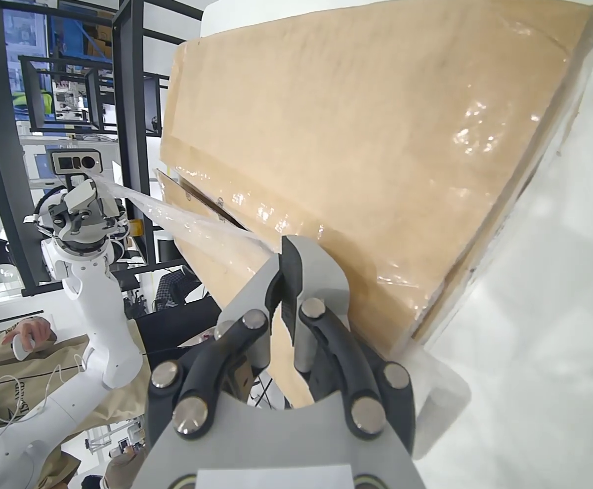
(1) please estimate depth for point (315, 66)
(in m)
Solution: 0.114
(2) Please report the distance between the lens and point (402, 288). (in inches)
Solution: 3.3
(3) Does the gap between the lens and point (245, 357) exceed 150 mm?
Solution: No
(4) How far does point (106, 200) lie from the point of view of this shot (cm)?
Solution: 31.0
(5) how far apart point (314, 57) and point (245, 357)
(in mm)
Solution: 137
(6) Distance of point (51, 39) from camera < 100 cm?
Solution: No
